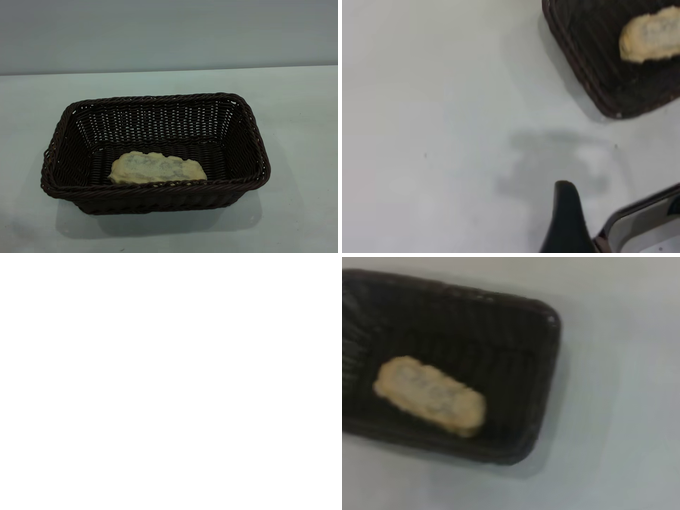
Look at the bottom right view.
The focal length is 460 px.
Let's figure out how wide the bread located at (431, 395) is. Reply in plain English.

A gripper closing on the bread located at (431, 395) needs an opening of about 0.063 meters.

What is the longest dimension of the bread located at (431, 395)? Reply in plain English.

The estimate for the length of the bread located at (431, 395) is 0.152 meters.

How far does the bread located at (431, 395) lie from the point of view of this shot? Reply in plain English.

In camera coordinates, the bread located at (431, 395) has a depth of 0.567 meters.

